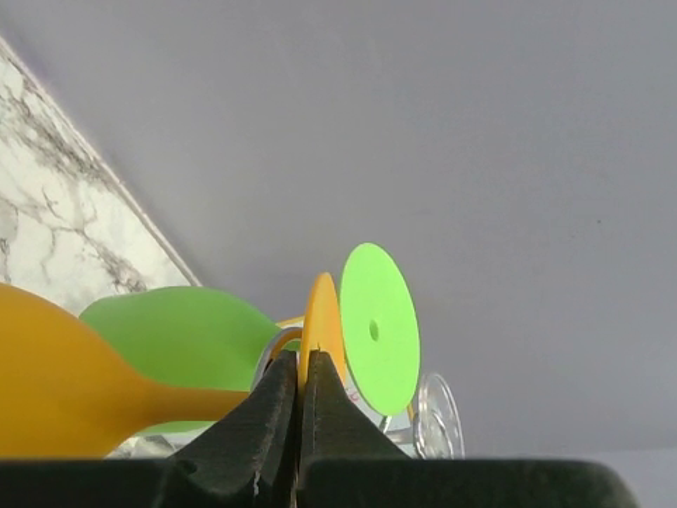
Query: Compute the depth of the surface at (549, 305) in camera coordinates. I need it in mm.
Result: I'd say 705 millimeters.
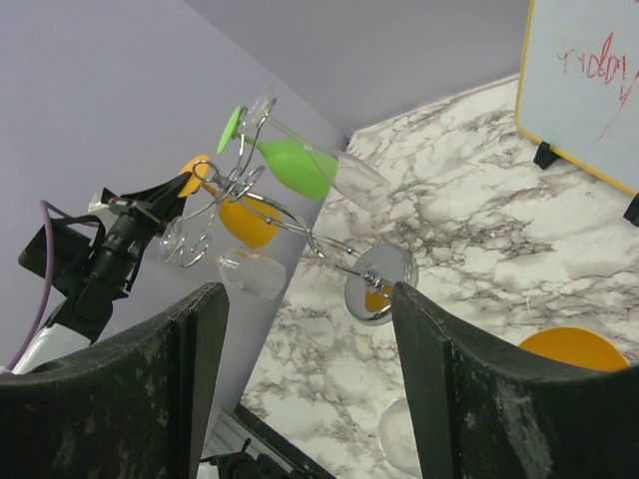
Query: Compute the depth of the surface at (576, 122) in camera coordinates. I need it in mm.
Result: I'd say 476 millimeters.
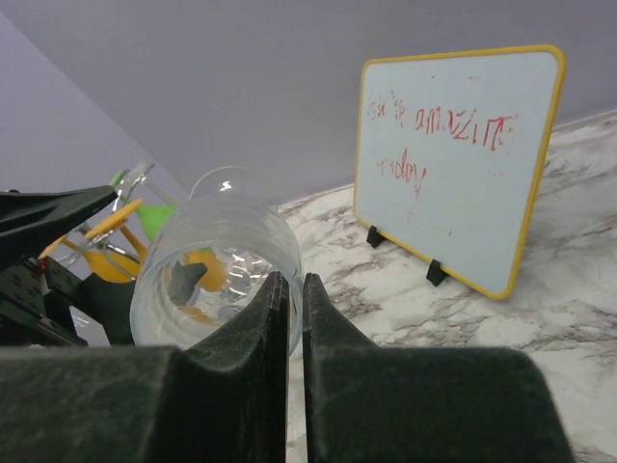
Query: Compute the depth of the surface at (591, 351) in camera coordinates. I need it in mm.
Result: I'd say 385 millimeters.
